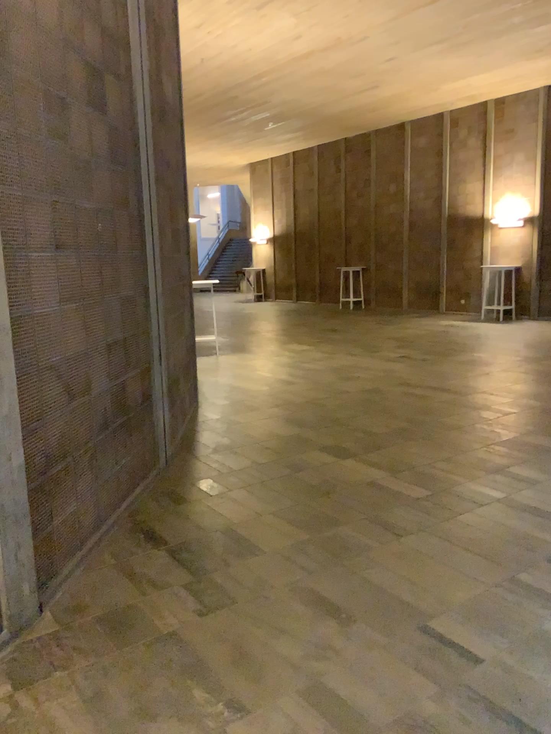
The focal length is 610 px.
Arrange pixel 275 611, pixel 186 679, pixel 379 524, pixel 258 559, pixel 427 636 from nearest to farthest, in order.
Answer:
pixel 186 679
pixel 427 636
pixel 275 611
pixel 258 559
pixel 379 524

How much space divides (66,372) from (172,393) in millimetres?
1816

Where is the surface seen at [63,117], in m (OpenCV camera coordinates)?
(-1.01, -1.16, 2.92)

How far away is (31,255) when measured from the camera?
103 inches

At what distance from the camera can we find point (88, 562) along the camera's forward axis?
10.1 ft

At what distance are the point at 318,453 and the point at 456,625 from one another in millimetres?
2274

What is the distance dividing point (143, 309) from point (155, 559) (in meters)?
1.68

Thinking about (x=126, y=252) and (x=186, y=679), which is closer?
(x=186, y=679)

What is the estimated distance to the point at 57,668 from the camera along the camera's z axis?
2314 millimetres

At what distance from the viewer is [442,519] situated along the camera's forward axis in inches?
138

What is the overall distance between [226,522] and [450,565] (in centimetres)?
127

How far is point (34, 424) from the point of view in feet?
8.68

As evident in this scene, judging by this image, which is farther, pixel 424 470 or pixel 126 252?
pixel 424 470

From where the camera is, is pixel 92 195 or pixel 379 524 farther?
pixel 379 524

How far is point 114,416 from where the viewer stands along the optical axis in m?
3.56

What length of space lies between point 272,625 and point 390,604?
0.53 m

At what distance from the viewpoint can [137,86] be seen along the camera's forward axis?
13.1ft

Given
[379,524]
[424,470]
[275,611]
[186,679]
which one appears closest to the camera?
[186,679]

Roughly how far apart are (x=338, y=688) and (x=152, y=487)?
2.20m

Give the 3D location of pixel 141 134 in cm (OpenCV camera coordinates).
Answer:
(-89, -149, 404)

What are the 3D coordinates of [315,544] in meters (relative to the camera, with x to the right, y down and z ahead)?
(0.22, 0.99, 3.25)

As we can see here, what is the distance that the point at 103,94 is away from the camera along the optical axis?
11.2 feet

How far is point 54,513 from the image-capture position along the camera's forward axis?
2.83 metres
